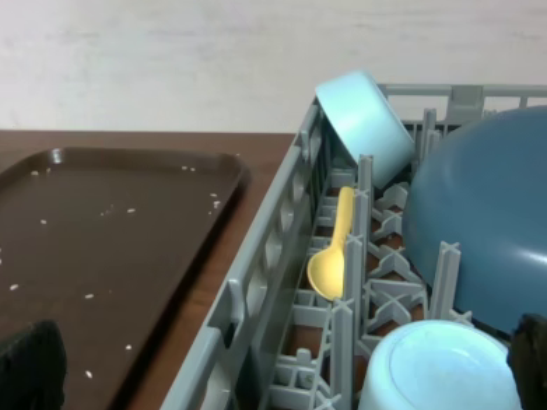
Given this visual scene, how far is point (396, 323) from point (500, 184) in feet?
0.375

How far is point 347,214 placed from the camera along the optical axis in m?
0.382

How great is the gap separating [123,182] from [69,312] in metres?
0.212

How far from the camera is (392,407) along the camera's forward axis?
15.3cm

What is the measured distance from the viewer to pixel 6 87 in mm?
680

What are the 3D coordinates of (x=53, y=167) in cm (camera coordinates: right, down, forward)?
(-28.1, -4.9, 58.0)

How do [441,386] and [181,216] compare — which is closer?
[441,386]

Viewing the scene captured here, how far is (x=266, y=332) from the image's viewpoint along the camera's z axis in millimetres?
267

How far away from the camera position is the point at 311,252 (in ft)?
1.240

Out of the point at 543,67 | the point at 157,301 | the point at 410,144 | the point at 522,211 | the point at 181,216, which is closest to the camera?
the point at 522,211

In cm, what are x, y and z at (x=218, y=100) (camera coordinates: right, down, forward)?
(-7.5, -14.5, 62.5)

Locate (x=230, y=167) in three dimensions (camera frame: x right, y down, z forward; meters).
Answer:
(-0.052, -0.045, 0.542)

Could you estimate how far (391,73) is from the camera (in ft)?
1.844

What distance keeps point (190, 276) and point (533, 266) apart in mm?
256

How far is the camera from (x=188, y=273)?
38.4 centimetres

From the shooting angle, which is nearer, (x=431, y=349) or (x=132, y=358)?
(x=431, y=349)

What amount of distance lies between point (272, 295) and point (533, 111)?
232mm

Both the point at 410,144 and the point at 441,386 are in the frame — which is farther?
the point at 410,144

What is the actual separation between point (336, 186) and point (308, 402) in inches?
10.38

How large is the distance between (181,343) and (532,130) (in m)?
0.285

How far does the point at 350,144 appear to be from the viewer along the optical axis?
381mm

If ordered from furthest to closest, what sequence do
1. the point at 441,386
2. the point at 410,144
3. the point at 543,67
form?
the point at 543,67, the point at 410,144, the point at 441,386

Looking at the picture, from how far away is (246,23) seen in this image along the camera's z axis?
56.3cm
